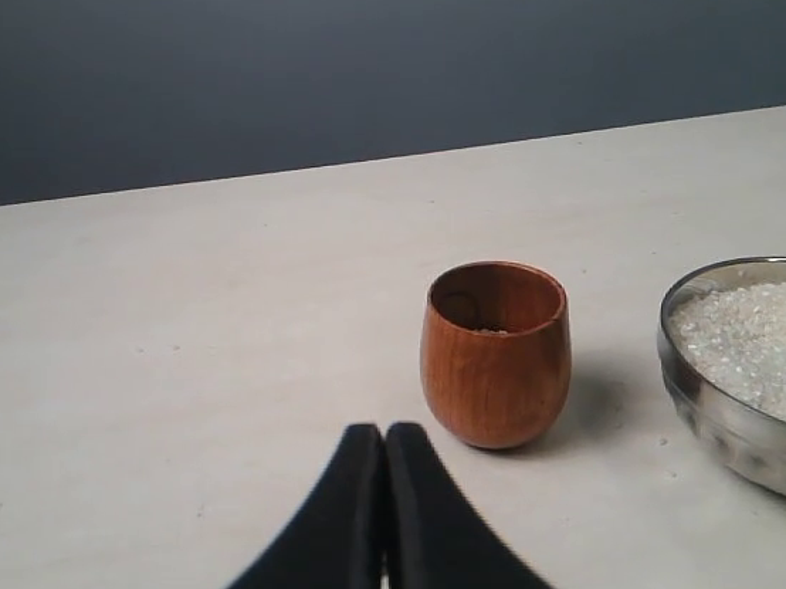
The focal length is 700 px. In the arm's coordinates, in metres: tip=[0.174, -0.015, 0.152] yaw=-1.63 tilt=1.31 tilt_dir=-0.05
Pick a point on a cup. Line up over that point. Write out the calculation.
Cup: pixel (508, 364)
Going straight down, the gripper lands: below the picture
Gap right in the picture: about 0.055 m
Gap up in the picture: about 0.161 m
Picture right, in the arm's axes = (cos(yaw), sin(yaw)) = (cos(-1.63), sin(-1.63)) = (-0.059, -0.998)
Picture up, in the arm's axes = (-sin(yaw), cos(yaw)) = (0.998, -0.059)
Move = gap right * picture right + gap up * picture up = 0.055 * (-0.059, -0.998) + 0.161 * (0.998, -0.059) = (0.157, -0.064) m
Goal = tip + move = (0.174, -0.015) + (0.157, -0.064) = (0.331, -0.079) m
Length of the move = sqrt(0.157^2 + (-0.064)^2) = 0.170 m
Already lined up (within 0.02 m)? 0.170 >= 0.02, so no
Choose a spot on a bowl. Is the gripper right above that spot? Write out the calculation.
Bowl: pixel (785, 457)
Going straight down, the gripper lands: below the picture
Gap right in the picture: about 0.159 m
Gap up in the picture: about 0.115 m
Picture right, in the arm's axes = (cos(yaw), sin(yaw)) = (cos(-1.63), sin(-1.63)) = (-0.059, -0.998)
Picture up, in the arm's axes = (-sin(yaw), cos(yaw)) = (0.998, -0.059)
Move = gap right * picture right + gap up * picture up = 0.159 * (-0.059, -0.998) + 0.115 * (0.998, -0.059) = (0.105, -0.165) m
Goal = tip + move = (0.174, -0.015) + (0.105, -0.165) = (0.279, -0.180) m
Length of the move = sqrt(0.105^2 + (-0.165)^2) = 0.196 m
Lined up (within 0.02 m)? 0.196 >= 0.02, so no
